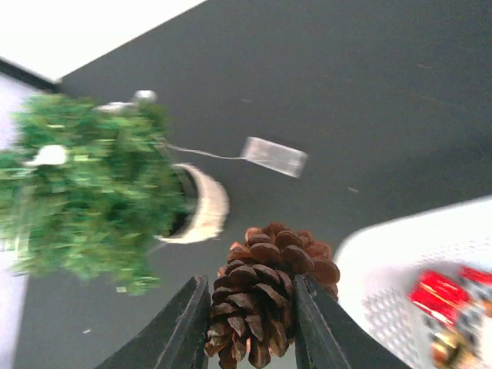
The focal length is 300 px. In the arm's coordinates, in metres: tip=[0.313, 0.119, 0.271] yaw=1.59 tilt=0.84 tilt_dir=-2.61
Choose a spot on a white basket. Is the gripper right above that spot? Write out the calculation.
White basket: at (381, 260)
Going straight down, the gripper lands at: (251, 290)
Gap right in the image ≈ 0.018 m
Gap up in the image ≈ 0.010 m
Image right, in the arm's axes = (cos(yaw), sin(yaw)) = (cos(1.59), sin(1.59)) = (-0.019, 1.000)
Image up, in the arm's axes = (-sin(yaw), cos(yaw)) = (-1.000, -0.019)
Move = gap right * image right + gap up * image up = 0.018 * (-0.019, 1.000) + 0.010 * (-1.000, -0.019) = (-0.010, 0.018) m
Target = tip + move = (0.313, 0.119) + (-0.010, 0.018) = (0.303, 0.137) m
Length of the move = sqrt((-0.010)^2 + 0.018^2) = 0.021 m
Lined up (within 0.02 m)? 0.021 >= 0.02, so no
